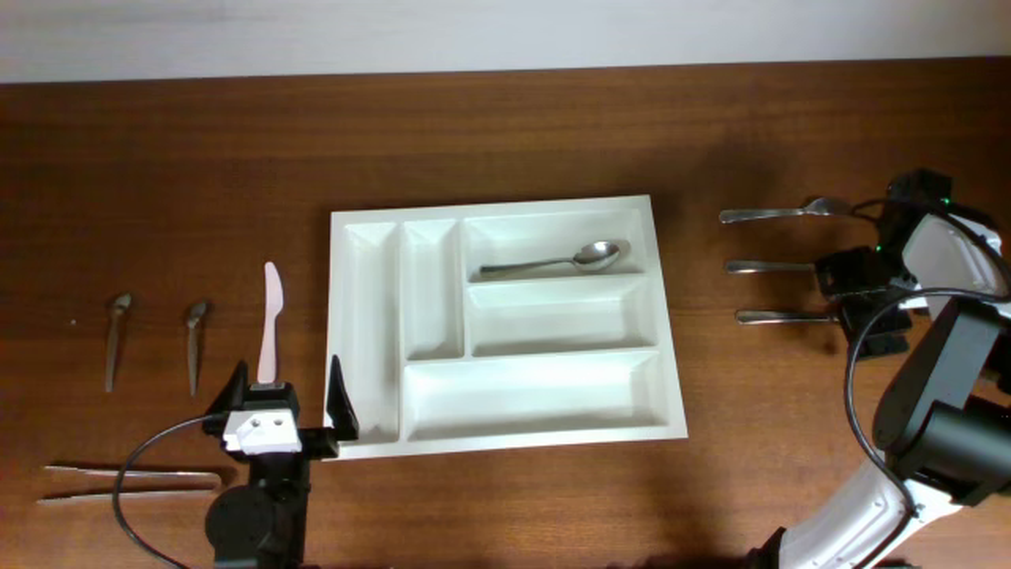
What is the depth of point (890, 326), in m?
0.82
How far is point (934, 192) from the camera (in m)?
0.75
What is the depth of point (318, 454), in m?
0.73
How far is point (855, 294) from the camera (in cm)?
81.9
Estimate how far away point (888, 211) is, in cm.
71.9
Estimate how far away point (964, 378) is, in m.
0.50
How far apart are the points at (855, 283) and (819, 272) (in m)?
0.08
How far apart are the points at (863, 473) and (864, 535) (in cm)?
5.1
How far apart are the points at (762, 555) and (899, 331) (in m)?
0.31
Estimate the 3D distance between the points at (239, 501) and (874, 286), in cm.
67.1
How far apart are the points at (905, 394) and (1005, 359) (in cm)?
7.5
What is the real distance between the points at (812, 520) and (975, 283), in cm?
25.8
